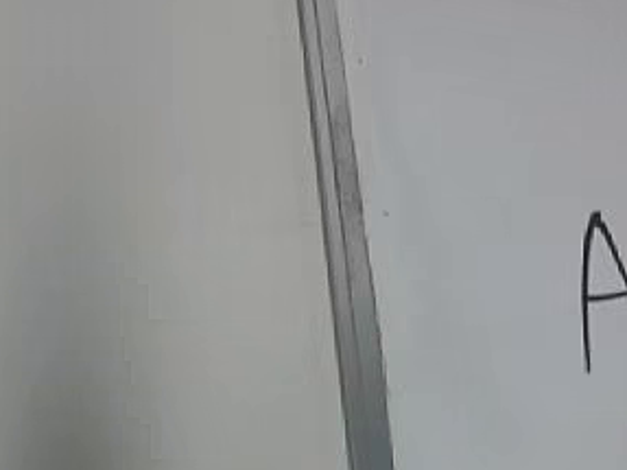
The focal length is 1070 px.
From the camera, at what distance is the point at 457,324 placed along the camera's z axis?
49.0 cm

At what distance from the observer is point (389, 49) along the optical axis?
1.816ft

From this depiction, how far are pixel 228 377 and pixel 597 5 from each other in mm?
275

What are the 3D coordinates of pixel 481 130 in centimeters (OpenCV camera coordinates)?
(8.4, -5.2, 53.3)

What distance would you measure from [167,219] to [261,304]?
6.2 centimetres

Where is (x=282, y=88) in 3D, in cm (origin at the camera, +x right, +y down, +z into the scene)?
(-1.5, -7.3, 55.2)

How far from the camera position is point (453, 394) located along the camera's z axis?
476 millimetres

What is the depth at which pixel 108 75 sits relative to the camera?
555mm

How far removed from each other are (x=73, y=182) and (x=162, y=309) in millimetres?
78

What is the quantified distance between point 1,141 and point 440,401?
0.797 feet

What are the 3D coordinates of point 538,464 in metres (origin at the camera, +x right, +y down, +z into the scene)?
(0.099, 0.101, 0.462)

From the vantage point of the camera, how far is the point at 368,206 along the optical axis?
51.6 cm

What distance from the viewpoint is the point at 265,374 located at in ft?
1.601

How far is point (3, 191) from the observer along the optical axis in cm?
52.7

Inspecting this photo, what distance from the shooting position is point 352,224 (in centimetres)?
51.2

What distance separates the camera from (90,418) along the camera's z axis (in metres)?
0.480

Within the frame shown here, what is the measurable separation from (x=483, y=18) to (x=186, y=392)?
24.5cm

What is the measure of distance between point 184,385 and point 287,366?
46 millimetres
